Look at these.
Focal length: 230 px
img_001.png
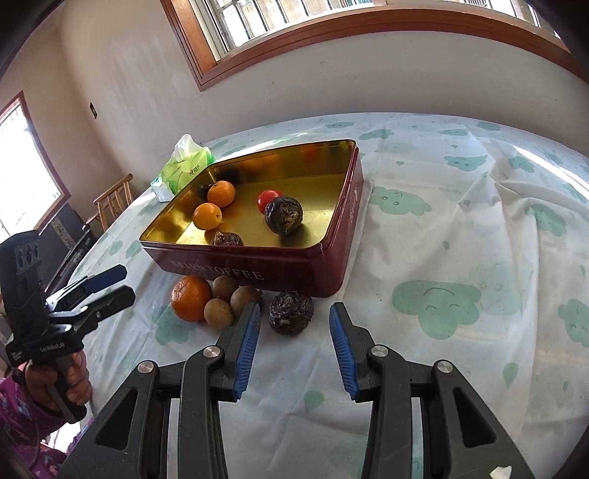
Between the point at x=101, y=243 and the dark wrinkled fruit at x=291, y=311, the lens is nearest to the dark wrinkled fruit at x=291, y=311.
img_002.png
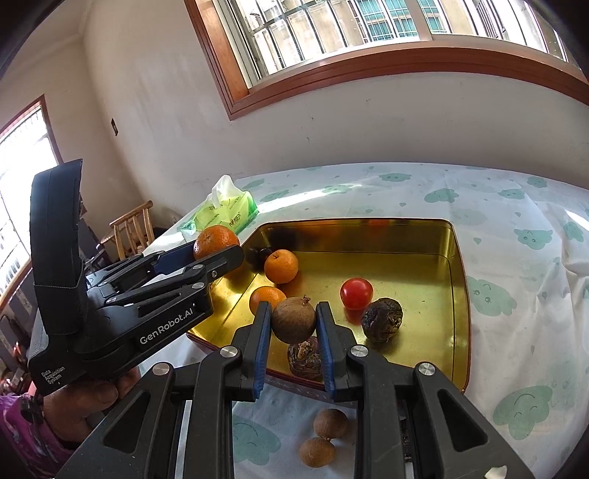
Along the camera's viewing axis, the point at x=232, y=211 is 396 millimeters out.
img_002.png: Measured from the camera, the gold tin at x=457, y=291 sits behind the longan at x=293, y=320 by 53 millimeters.
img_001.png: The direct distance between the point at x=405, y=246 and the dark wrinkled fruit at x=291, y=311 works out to 105 millimeters.
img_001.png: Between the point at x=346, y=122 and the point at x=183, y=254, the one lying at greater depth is the point at x=346, y=122.
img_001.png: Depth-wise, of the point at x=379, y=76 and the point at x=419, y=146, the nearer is the point at x=419, y=146.
